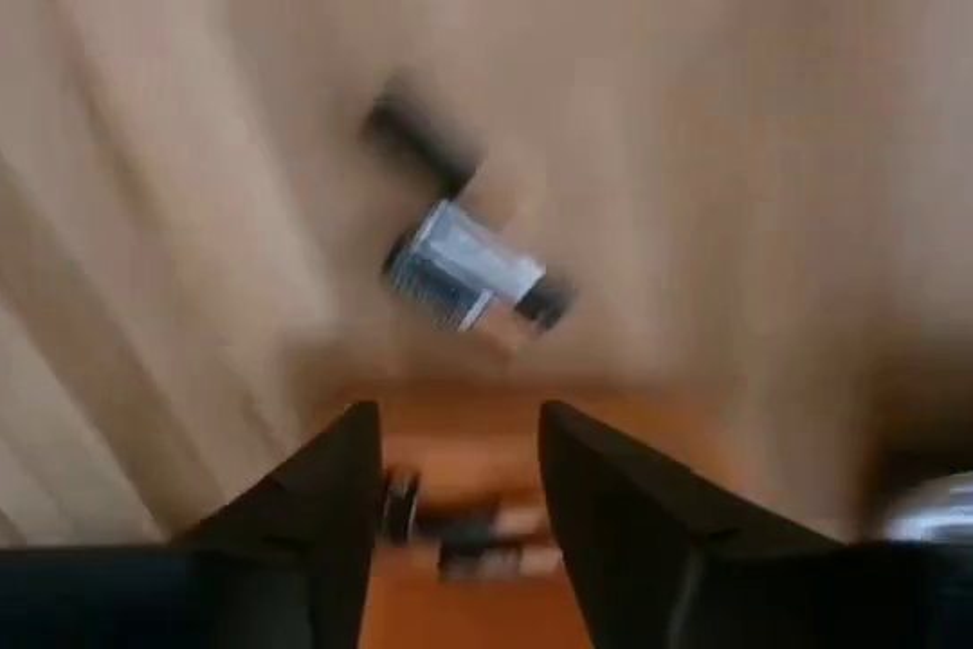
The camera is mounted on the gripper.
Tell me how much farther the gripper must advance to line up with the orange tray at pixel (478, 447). 74 millimetres
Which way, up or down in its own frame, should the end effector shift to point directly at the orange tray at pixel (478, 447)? down
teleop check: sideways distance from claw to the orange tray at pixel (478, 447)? 11 millimetres right
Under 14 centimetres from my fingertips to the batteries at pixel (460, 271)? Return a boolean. true
